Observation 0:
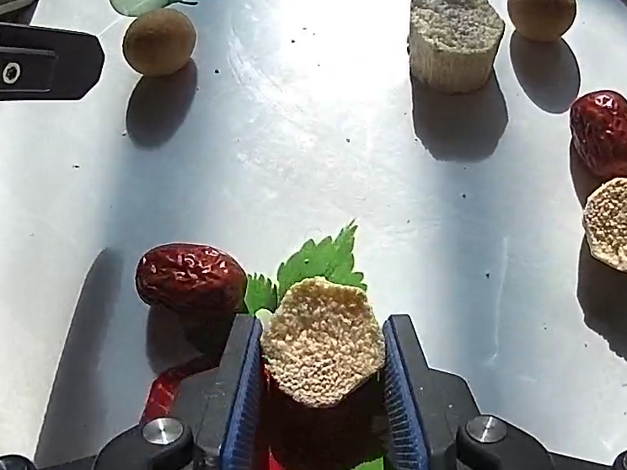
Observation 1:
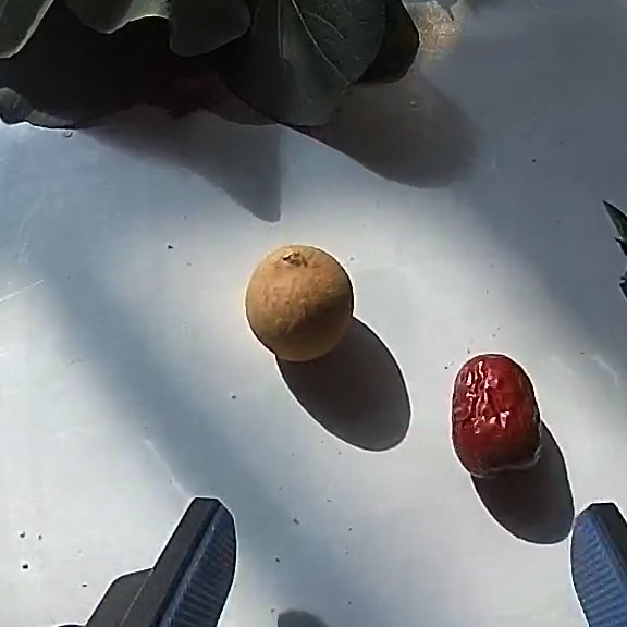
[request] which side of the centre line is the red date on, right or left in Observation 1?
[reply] right
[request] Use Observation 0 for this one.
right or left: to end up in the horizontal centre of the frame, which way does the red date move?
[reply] right
